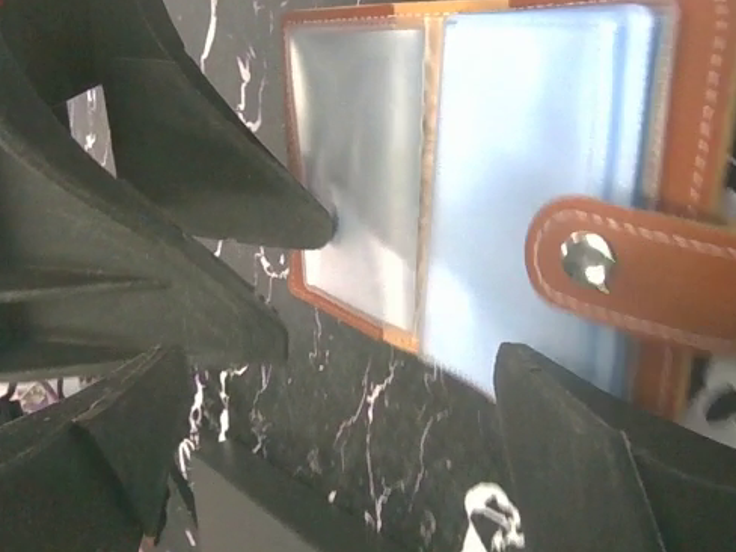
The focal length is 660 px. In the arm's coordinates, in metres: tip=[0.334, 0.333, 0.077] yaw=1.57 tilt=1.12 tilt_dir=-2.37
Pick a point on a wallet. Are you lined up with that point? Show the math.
Wallet: pixel (513, 121)
Going straight down, the gripper lands at: (463, 318)
Offset right in the picture ≈ 0.019 m
Offset up in the picture ≈ 0.051 m
Picture right, in the arm's axes = (cos(yaw), sin(yaw)) = (cos(1.57), sin(1.57)) = (0.001, 1.000)
Picture up, in the arm's axes = (-sin(yaw), cos(yaw)) = (-1.000, 0.001)
Move = offset right * picture right + offset up * picture up = 0.019 * (0.001, 1.000) + 0.051 * (-1.000, 0.001) = (-0.051, 0.019) m
Goal = tip + move = (0.334, 0.333) + (-0.051, 0.019) = (0.283, 0.352) m
Length of the move = sqrt((-0.051)^2 + 0.019^2) = 0.054 m
Lined up (within 0.02 m)? 0.054 >= 0.02, so no
